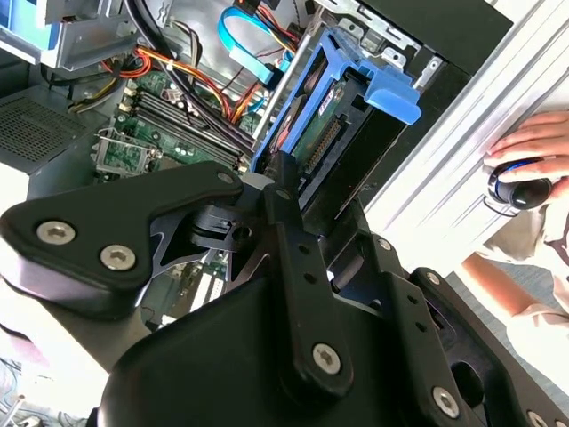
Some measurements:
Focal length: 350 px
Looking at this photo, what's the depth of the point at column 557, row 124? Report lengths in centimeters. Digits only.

38.1

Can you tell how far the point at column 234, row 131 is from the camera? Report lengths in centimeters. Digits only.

34.6

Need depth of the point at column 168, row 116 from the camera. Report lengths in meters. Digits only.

0.407

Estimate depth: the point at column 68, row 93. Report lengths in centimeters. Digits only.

41.1

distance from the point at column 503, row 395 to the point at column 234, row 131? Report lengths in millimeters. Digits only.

307

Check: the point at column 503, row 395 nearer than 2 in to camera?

no

